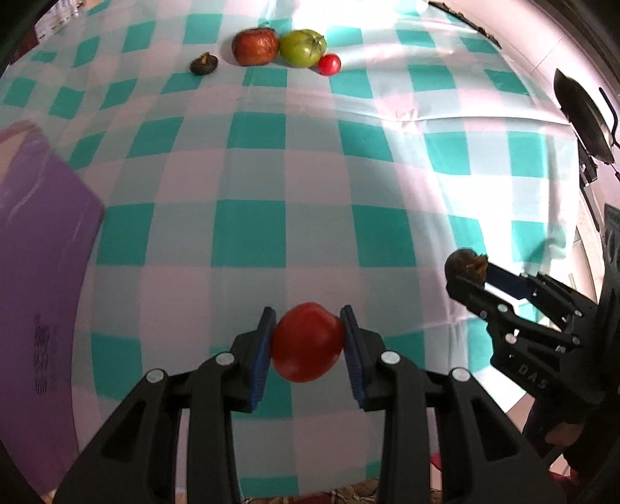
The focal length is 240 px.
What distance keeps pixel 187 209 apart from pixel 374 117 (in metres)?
0.23

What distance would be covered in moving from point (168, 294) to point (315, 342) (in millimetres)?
116

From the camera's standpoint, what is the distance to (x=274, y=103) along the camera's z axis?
224mm

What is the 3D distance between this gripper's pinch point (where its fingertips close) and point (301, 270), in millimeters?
49

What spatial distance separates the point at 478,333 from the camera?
0.606 ft

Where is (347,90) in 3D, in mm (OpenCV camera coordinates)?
(50, -214, 252)

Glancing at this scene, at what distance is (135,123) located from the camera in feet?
0.62

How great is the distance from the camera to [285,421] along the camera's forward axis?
138 millimetres

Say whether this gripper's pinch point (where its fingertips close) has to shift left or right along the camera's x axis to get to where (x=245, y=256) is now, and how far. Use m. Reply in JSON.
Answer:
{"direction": "left", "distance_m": 0.045}

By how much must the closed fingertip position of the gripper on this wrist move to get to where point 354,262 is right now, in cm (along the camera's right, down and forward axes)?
(3.5, -3.1, 5.2)

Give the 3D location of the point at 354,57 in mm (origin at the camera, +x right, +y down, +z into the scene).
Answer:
(64, -281, 247)

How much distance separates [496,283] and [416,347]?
0.08 metres

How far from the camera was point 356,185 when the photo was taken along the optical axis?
0.673 feet

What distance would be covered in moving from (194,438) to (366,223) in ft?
0.61

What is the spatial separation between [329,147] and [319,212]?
0.244ft

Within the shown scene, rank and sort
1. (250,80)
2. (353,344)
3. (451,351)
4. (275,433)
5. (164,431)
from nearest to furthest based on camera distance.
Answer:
(164,431) → (353,344) → (275,433) → (451,351) → (250,80)

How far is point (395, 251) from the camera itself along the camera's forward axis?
192 mm

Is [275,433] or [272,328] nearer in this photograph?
[272,328]

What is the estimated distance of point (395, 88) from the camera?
23.5cm

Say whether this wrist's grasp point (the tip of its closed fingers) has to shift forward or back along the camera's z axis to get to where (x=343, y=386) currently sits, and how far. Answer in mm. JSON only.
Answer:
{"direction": "forward", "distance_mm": 22}

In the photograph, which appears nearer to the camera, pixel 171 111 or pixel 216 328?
pixel 216 328

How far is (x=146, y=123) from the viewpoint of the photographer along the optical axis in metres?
0.19

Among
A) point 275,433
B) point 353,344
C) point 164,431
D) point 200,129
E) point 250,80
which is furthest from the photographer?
point 250,80

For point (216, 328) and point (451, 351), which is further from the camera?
point (451, 351)

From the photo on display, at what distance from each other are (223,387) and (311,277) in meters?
0.12

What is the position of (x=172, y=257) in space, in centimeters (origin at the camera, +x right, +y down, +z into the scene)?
(-10.1, 0.0, 15.7)

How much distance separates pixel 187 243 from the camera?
0.533ft
